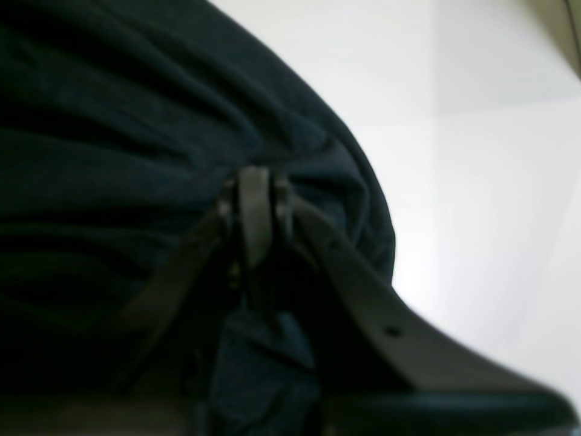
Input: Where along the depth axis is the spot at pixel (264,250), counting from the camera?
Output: 96 millimeters.
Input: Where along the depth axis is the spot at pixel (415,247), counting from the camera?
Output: 224 millimeters.
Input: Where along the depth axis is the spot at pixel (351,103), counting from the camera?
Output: 233 millimeters.
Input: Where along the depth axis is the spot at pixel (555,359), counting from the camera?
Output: 242 millimeters.
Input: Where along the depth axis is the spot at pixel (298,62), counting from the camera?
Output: 225 millimeters.
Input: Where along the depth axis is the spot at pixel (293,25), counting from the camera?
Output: 232 millimeters.
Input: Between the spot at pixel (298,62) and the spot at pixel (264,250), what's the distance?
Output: 173 millimeters.
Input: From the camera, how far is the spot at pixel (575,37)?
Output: 336 millimeters.
